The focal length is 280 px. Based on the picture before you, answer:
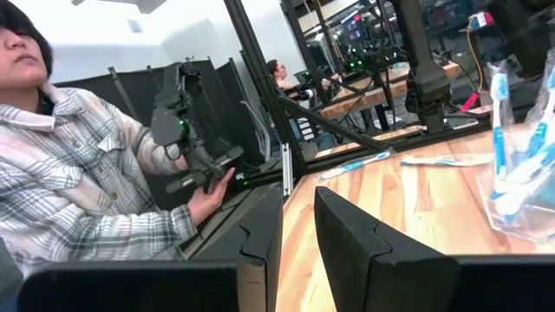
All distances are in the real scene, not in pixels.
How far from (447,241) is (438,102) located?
397mm

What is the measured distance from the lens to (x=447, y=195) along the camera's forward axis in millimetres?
455

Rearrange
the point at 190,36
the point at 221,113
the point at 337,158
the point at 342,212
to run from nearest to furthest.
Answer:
the point at 342,212
the point at 337,158
the point at 221,113
the point at 190,36

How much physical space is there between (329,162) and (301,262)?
38.7cm

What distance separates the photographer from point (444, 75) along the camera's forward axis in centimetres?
60.2

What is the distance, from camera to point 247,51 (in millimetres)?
743

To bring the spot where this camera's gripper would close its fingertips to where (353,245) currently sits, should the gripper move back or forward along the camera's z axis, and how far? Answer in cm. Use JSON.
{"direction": "back", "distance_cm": 4.1}

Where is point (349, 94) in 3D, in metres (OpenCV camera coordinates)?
(0.498, -0.401, 1.903)

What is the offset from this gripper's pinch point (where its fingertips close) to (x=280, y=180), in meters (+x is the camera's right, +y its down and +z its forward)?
(0.003, 0.065, 0.757)

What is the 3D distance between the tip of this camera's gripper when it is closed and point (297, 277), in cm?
35.0

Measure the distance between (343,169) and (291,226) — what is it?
23.9 centimetres

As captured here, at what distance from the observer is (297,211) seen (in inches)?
24.58

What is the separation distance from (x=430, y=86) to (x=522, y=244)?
15.35 inches

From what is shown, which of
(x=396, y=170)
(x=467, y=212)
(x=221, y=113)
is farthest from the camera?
(x=221, y=113)

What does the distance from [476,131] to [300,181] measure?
1.422ft

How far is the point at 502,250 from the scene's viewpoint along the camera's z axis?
0.318 meters

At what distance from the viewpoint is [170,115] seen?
554mm

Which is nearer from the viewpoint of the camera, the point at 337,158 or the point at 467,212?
the point at 467,212

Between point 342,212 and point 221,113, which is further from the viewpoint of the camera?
point 221,113

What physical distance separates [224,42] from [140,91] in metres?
1.415

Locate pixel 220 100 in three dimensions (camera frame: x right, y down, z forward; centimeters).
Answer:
(-68.7, -65.0, 349.7)

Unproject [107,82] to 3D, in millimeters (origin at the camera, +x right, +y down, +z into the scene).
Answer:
(-1454, -611, 2420)

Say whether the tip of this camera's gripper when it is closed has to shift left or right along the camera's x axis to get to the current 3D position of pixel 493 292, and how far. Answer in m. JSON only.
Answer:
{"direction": "right", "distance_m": 0.018}

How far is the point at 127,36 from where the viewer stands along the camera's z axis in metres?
3.608

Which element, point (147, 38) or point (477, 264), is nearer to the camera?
point (477, 264)

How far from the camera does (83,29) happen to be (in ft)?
10.451

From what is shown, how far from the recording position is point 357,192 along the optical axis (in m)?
0.588
